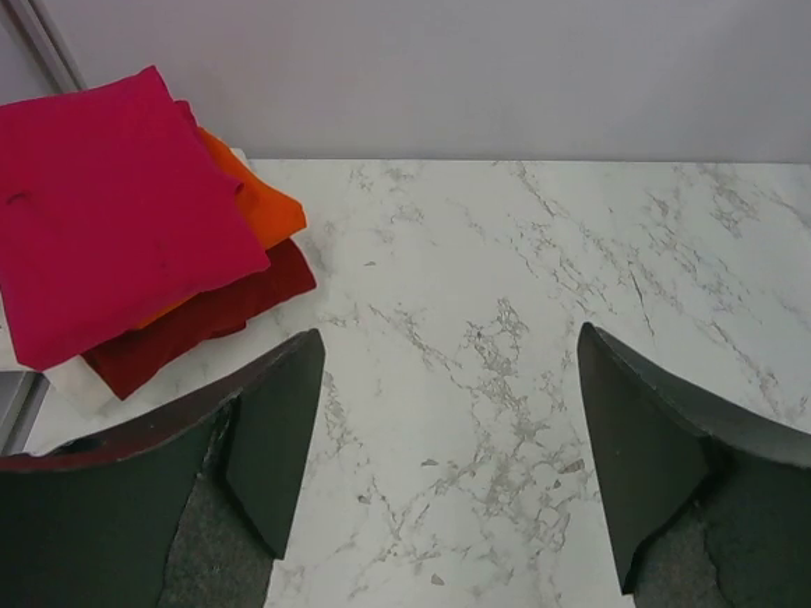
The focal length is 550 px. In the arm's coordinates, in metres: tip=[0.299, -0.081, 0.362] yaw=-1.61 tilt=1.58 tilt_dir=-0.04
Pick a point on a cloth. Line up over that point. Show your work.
Cloth: pixel (122, 224)
Where the gripper would land: (419, 590)
Error right in the image ≈ -0.233 m
Error up in the image ≈ 0.209 m
Image right, in the arm's axes = (cos(yaw), sin(yaw)) = (cos(-1.61), sin(-1.61)) = (-0.039, -0.999)
Image up, in the arm's axes = (-sin(yaw), cos(yaw)) = (0.999, -0.039)
Move = error right × image right + error up × image up = -0.233 × (-0.039, -0.999) + 0.209 × (0.999, -0.039) = (0.218, 0.225) m
New position = tip + move = (0.299, -0.081) + (0.218, 0.225) = (0.517, 0.144) m
Length of the move = √(0.218² + 0.225²) = 0.313 m
Lined up already (within 0.02 m)? 0.313 ≥ 0.02, so no
